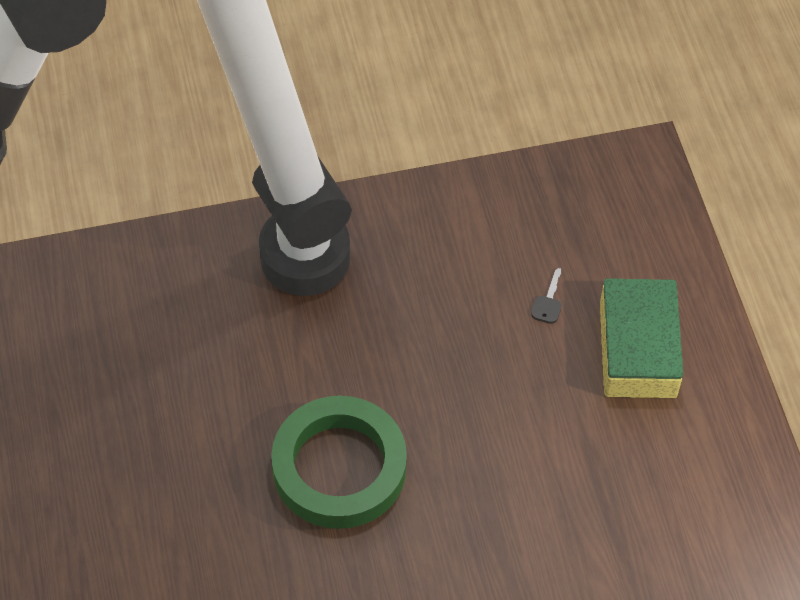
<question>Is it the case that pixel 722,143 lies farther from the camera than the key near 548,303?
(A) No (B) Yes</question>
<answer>(B) Yes</answer>
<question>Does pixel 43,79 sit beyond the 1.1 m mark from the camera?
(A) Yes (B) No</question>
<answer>(A) Yes</answer>
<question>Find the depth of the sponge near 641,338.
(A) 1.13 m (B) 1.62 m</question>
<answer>(B) 1.62 m</answer>
